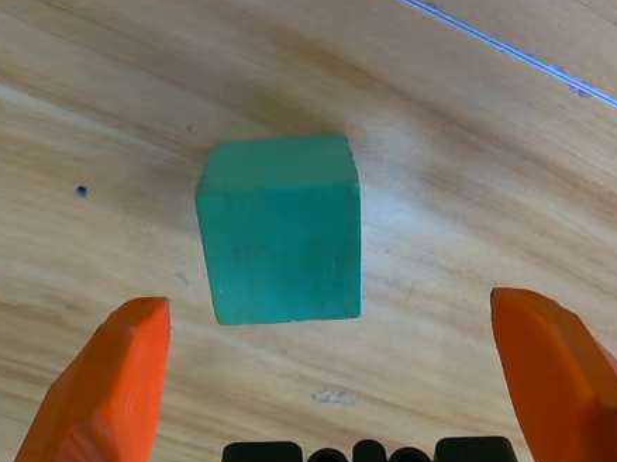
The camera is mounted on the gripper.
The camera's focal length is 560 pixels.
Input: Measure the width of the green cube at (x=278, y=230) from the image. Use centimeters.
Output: 4.0
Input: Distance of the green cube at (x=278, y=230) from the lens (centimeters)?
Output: 14.0
